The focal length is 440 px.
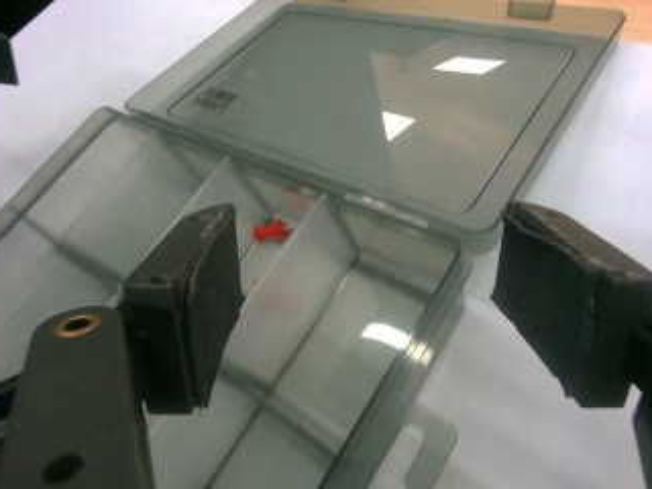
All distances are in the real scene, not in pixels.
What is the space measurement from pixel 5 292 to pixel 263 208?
0.135 meters

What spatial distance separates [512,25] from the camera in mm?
212

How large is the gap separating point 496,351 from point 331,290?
0.063 metres

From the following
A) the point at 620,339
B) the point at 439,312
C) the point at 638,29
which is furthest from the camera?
the point at 638,29

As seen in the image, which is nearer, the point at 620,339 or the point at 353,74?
the point at 620,339

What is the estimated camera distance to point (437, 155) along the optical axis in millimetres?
190

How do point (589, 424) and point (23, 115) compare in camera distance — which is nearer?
point (589, 424)

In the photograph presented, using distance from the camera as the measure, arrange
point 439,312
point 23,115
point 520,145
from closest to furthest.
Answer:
point 439,312
point 520,145
point 23,115

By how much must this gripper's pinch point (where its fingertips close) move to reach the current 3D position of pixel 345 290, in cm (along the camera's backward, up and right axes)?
(-6.1, -1.1, -0.4)

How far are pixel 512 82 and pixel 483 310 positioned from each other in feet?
0.356

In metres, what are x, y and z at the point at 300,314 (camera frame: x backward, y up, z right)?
(-0.160, -0.025, -0.009)

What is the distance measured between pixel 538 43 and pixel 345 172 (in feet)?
0.355

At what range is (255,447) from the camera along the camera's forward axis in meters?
0.154

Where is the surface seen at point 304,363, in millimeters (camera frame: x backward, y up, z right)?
(-163, -44, -8)

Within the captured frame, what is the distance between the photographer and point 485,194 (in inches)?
6.77

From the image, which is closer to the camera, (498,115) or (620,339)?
(620,339)

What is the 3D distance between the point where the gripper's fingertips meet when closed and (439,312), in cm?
2.3

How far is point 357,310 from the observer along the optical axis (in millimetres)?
167

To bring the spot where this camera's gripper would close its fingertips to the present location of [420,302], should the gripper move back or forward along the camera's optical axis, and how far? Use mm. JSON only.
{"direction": "forward", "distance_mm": 48}

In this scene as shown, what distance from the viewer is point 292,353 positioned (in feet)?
0.540

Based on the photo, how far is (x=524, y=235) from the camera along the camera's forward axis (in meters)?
0.086

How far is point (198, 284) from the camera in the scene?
0.077 meters

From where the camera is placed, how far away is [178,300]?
7.0 cm

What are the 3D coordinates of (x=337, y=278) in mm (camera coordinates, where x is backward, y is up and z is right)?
(-171, -13, 4)

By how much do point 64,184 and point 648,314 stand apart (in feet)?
0.778

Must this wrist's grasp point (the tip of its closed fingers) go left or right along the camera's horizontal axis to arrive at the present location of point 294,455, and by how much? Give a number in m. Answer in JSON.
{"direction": "left", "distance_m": 0.022}

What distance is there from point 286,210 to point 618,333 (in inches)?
5.90
